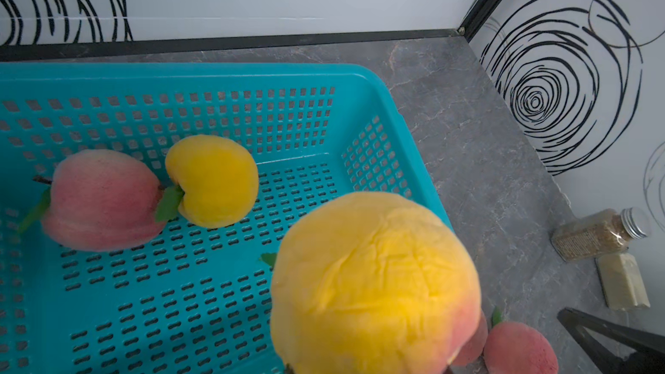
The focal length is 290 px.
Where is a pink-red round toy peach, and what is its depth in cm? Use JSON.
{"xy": [519, 354], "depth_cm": 30.7}
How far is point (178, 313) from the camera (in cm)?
25.1
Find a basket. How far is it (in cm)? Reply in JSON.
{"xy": [120, 354], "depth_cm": 22.7}
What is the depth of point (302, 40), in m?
0.444
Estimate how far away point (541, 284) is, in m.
0.439
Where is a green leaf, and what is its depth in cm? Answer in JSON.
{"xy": [173, 193], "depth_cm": 23.2}
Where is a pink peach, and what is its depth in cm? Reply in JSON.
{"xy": [105, 193], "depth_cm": 20.4}
